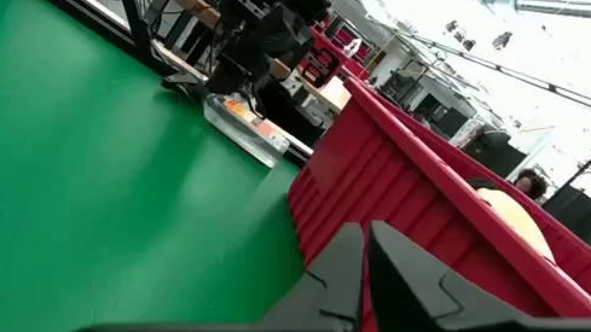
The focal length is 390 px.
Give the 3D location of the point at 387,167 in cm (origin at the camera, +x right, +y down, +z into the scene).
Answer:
(9.8, 0.1, 40.9)

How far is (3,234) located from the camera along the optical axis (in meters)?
0.260

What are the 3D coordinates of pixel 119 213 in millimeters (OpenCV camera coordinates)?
(-151, 41, 347)

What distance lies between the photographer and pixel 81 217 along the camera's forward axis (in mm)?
315

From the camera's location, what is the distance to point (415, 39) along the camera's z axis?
5.345 metres

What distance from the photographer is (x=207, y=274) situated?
35.4cm

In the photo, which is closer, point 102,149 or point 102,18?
point 102,149

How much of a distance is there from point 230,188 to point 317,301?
1.542 ft

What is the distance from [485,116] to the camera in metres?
5.033

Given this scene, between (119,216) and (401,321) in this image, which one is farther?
(119,216)

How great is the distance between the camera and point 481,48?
518.4 centimetres

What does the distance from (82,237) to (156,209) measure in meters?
0.090

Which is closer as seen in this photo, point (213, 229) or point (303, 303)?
point (303, 303)

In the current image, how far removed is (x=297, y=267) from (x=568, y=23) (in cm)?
522.9

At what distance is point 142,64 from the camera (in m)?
0.698

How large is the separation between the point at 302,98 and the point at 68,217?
108.93 inches

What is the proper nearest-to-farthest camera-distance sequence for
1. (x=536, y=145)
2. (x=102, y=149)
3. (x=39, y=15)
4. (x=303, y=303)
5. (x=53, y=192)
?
(x=303, y=303)
(x=53, y=192)
(x=102, y=149)
(x=39, y=15)
(x=536, y=145)

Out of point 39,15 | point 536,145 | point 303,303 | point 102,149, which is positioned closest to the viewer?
point 303,303

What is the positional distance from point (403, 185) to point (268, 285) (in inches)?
6.62

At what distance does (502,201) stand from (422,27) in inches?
218.21

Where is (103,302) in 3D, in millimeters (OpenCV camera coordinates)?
(-128, 91, 266)

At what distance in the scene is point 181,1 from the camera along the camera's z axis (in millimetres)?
2068

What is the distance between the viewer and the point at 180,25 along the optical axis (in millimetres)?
3602
